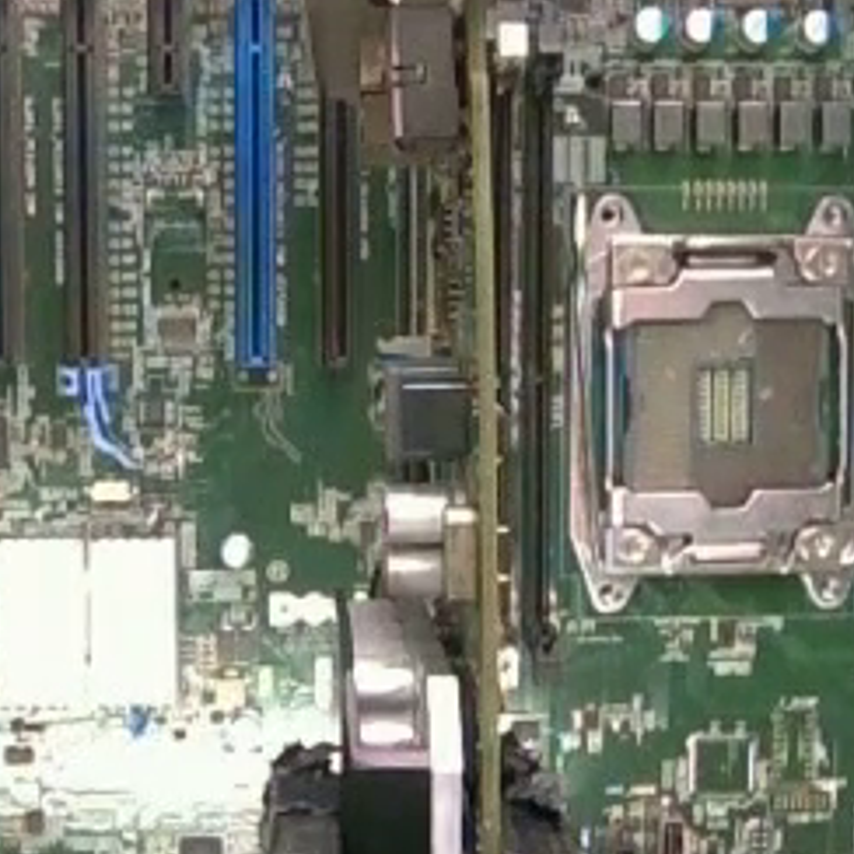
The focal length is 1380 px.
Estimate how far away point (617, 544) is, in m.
0.34
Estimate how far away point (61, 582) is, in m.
0.34
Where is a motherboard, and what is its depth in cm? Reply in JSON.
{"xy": [124, 330], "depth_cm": 33.7}
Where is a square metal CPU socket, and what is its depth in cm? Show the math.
Pixel: (722, 348)
Endpoints: (720, 574), (725, 234)
Size in the image = √((725 − 720)² + (574 − 234)²) = 340 px
Actual size ≈ 8.4 cm
Depth = focal length × actual size / size in the image = 1380 × 8.4 / 340 = 34.1 cm
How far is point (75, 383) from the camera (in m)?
0.32
